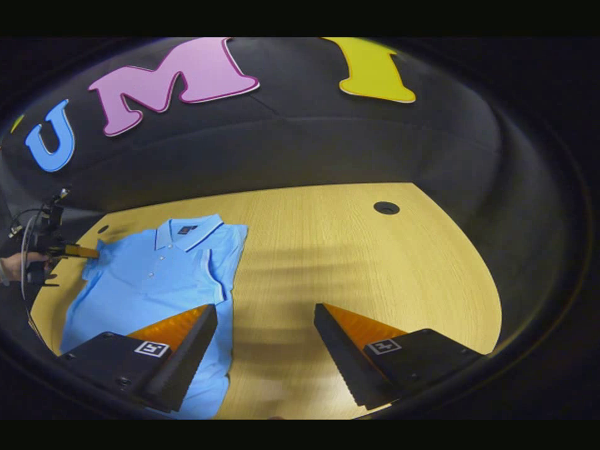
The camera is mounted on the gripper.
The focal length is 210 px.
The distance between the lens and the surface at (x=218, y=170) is 46.3 centimetres.
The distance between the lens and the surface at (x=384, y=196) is 47.7 centimetres.
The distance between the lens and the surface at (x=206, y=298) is 25.5 centimetres.
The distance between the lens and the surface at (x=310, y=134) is 40.5 centimetres.
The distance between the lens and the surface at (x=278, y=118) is 36.4 centimetres.
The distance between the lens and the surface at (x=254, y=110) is 34.1 centimetres.
